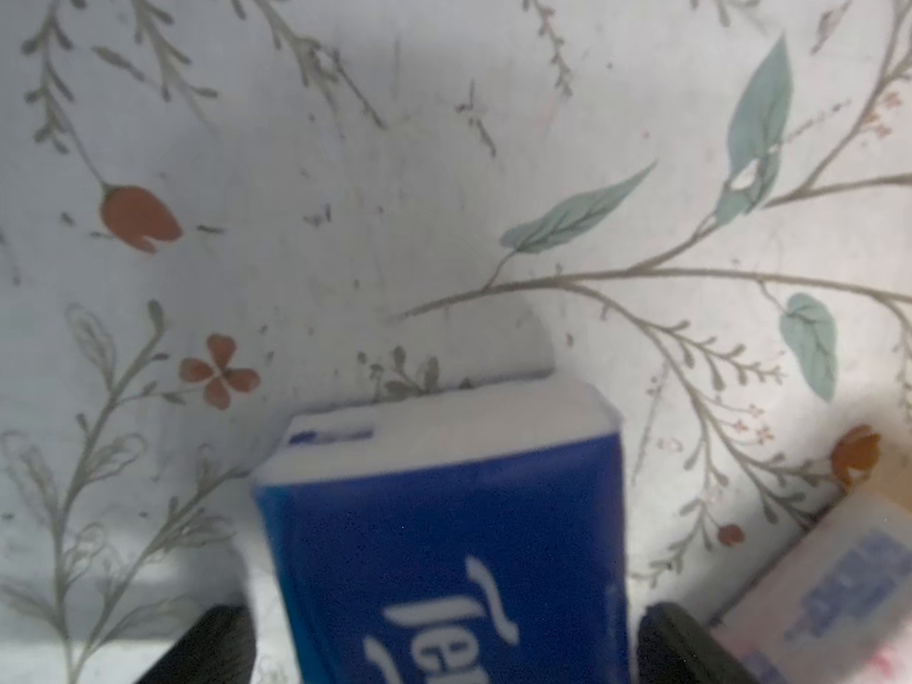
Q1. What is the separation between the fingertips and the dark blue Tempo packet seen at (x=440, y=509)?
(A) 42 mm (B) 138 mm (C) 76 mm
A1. (A) 42 mm

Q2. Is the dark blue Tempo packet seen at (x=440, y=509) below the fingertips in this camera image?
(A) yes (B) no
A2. (B) no

